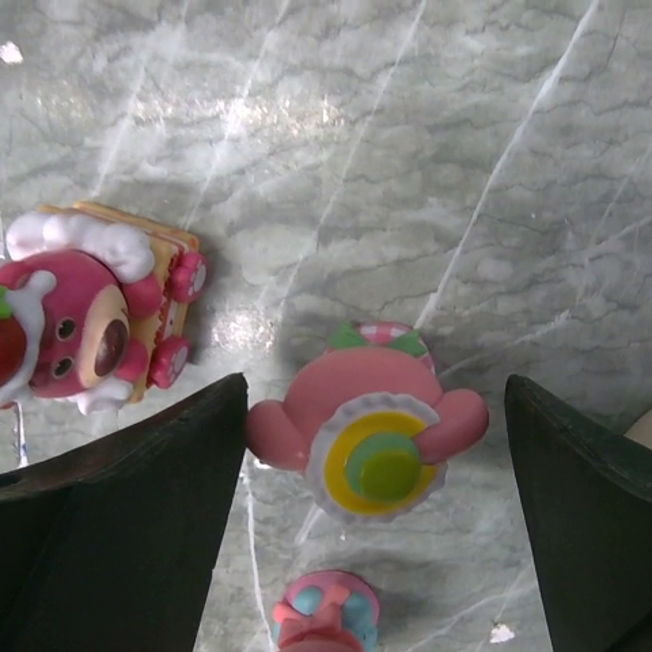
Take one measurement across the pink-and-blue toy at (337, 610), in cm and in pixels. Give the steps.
True span ≈ 3.7 cm
Endpoints: (273, 610), (379, 610)
Span in pixels = 379 - 273 = 106 px
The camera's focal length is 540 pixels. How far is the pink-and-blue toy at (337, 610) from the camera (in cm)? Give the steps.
Distance = focal length × true span / span in pixels = 540 × 3.7 / 106 = 18.8 cm
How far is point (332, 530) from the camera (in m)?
0.184
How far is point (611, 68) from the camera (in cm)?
14.5
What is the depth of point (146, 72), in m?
0.149
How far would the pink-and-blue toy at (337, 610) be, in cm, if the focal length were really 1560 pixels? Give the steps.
Distance = focal length × true span / span in pixels = 1560 × 3.7 / 106 = 54.5 cm
